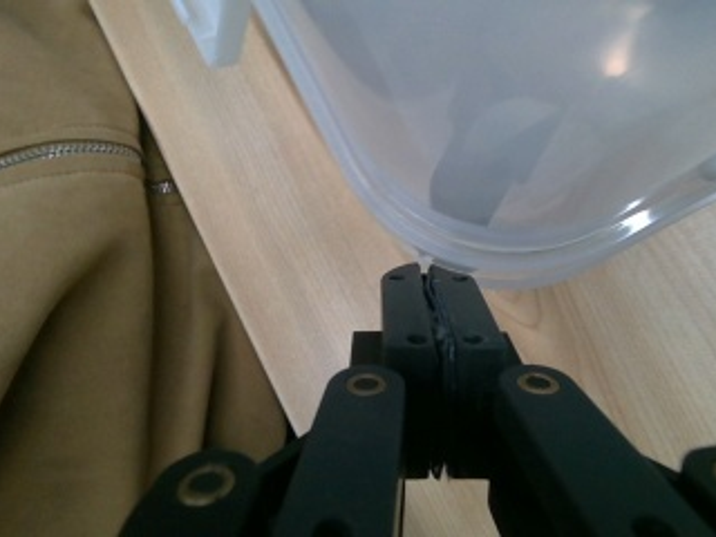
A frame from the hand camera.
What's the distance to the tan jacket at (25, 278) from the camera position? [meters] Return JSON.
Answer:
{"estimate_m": 0.190}
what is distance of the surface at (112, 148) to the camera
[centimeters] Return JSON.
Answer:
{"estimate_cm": 22.8}
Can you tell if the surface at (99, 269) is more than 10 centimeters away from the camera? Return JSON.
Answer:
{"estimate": true}
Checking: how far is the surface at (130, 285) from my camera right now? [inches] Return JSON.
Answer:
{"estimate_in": 8.7}
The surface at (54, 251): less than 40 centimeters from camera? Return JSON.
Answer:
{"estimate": true}
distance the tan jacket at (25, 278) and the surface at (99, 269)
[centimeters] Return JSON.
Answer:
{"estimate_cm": 2.8}
